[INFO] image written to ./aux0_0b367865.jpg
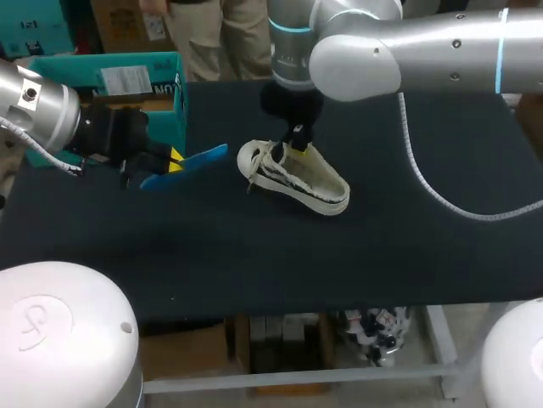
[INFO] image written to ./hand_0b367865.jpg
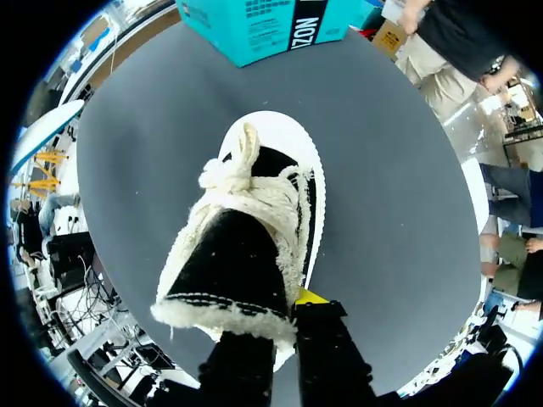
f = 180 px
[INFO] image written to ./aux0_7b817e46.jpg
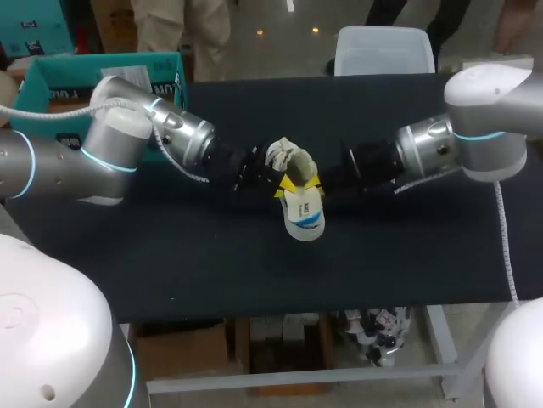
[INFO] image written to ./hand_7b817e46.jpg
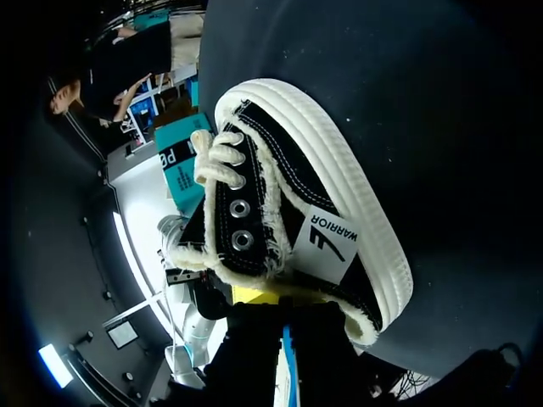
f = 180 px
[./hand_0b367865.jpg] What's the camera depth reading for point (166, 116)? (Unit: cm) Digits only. 19.3
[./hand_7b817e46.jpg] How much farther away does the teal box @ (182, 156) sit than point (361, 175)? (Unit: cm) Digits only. 24.2
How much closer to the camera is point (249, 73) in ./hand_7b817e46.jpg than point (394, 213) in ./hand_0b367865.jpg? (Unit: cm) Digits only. 6.4
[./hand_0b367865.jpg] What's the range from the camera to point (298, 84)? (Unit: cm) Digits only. 20.5
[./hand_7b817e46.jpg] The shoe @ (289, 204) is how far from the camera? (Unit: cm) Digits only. 10.0
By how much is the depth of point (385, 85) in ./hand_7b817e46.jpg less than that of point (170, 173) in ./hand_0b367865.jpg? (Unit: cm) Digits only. 13.3
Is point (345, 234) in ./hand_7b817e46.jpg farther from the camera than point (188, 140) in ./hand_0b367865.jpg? No
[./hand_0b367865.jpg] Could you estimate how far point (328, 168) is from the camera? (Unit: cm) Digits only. 21.0
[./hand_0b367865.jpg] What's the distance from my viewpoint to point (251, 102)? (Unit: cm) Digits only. 20.2
